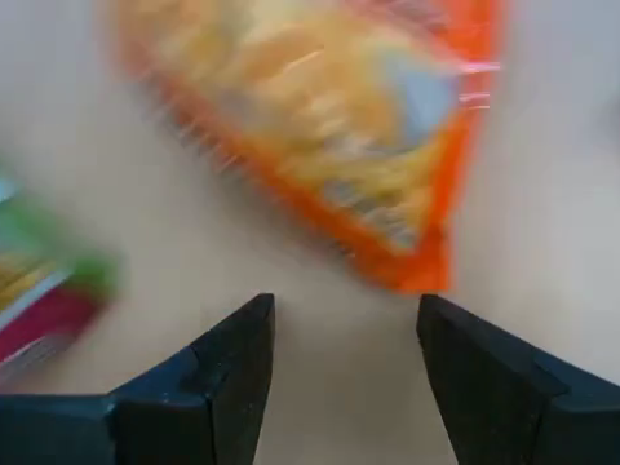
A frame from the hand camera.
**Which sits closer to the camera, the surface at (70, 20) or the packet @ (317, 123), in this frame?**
packet @ (317, 123)

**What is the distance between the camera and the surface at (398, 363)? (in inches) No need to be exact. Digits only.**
4

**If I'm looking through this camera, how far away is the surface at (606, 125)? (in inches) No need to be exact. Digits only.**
5

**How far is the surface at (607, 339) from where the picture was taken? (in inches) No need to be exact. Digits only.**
4

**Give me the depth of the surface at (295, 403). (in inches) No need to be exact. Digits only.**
4

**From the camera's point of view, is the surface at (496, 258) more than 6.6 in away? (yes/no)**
no

